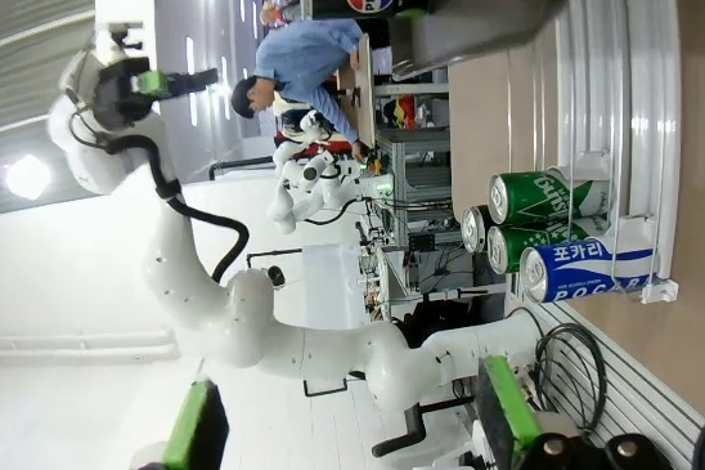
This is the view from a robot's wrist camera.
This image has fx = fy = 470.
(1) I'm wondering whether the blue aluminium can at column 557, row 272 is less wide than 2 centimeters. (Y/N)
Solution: N.
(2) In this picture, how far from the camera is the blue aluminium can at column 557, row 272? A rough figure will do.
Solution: About 38 centimeters.
